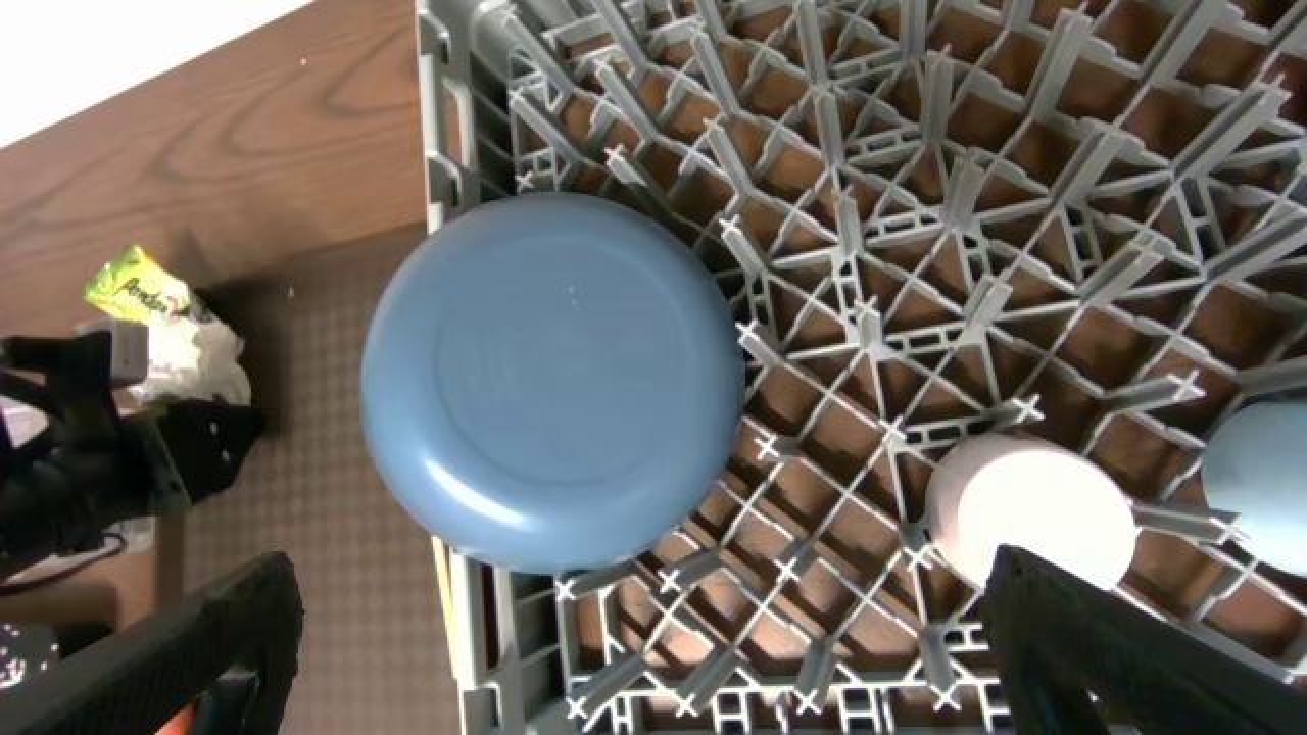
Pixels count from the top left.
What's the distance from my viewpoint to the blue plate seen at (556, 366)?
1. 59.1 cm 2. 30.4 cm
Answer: 2.
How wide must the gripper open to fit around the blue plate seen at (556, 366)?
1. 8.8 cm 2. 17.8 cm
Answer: 2.
